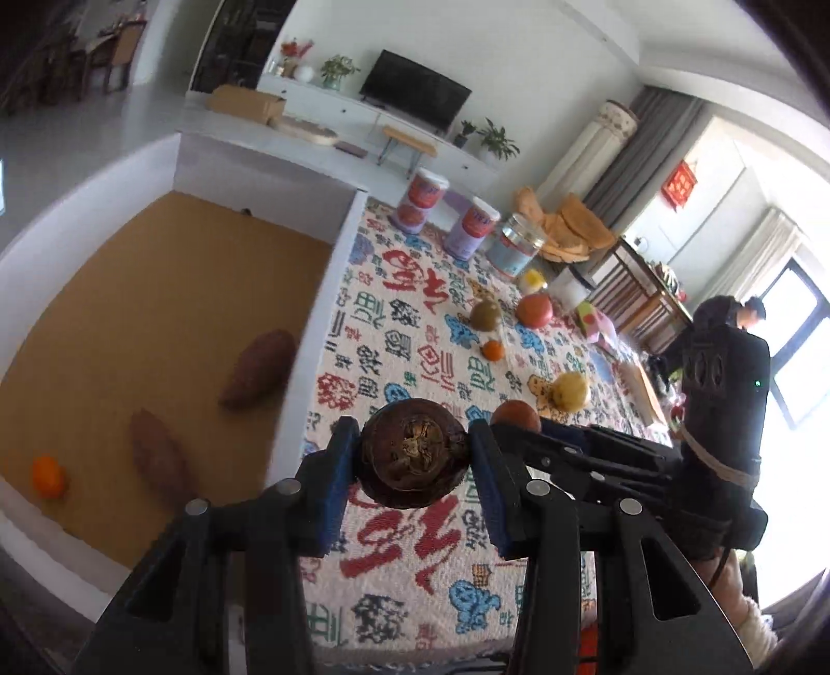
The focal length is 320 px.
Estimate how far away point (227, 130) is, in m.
1.66
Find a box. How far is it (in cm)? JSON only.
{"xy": [155, 322], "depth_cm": 23.5}
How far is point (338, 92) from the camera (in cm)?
210.0
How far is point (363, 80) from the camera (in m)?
2.06
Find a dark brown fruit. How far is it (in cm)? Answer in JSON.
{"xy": [413, 457], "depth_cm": 10.1}
